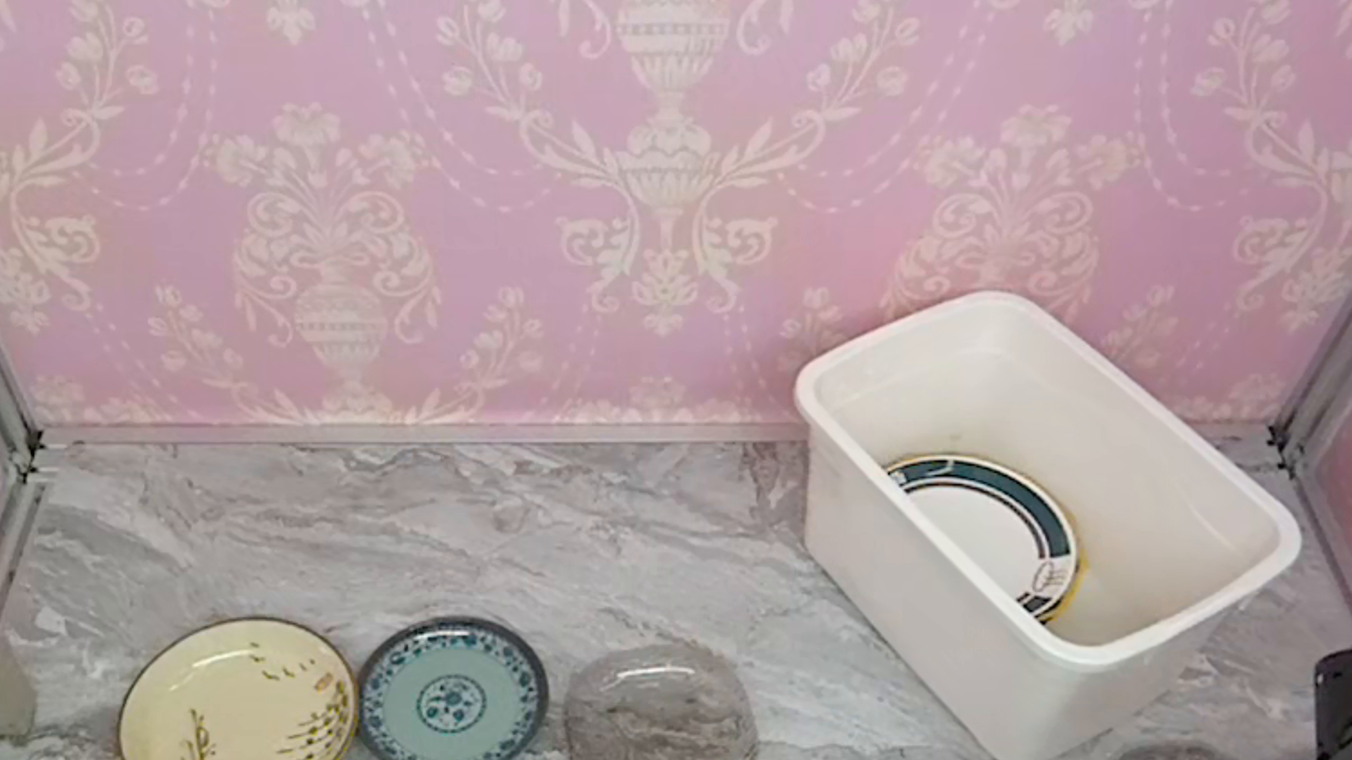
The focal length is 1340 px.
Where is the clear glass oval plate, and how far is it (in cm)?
(672, 728), 104.5 cm
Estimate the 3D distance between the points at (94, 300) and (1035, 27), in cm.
79.3
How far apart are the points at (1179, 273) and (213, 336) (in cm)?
83.3
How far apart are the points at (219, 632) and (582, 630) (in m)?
0.291
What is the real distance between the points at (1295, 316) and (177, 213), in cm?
96.2
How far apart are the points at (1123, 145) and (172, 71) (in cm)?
73.0
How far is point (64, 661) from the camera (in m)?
1.080
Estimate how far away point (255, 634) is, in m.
1.065
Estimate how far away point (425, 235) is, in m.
1.105
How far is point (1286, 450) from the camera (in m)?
1.265
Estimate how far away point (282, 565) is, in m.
1.146
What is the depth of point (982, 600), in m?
0.899
